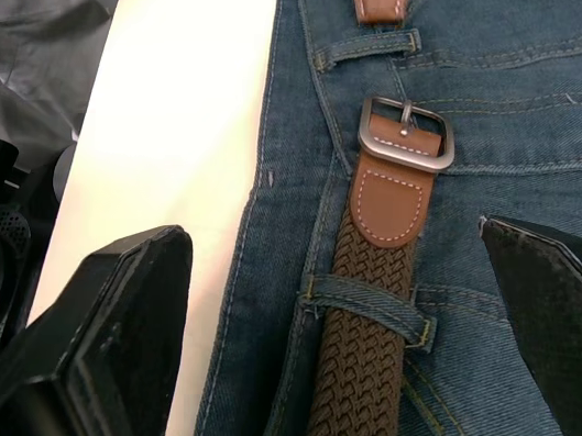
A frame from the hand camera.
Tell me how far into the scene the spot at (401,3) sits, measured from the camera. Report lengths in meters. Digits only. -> 0.208
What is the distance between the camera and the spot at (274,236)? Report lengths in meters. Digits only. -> 0.176
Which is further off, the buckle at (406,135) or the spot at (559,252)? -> buckle at (406,135)
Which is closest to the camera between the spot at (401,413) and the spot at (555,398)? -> spot at (555,398)
